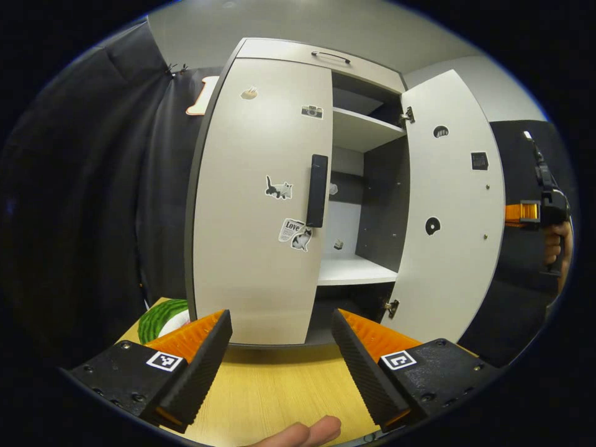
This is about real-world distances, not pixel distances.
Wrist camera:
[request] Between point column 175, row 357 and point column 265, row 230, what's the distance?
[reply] 30.1 cm
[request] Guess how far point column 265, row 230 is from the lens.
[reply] 35.3 cm
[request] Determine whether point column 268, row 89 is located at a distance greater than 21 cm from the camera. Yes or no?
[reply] yes
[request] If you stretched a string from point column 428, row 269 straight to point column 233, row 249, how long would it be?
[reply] 40.5 cm
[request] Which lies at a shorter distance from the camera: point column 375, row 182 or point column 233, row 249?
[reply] point column 233, row 249
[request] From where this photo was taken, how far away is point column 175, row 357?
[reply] 5.8 cm
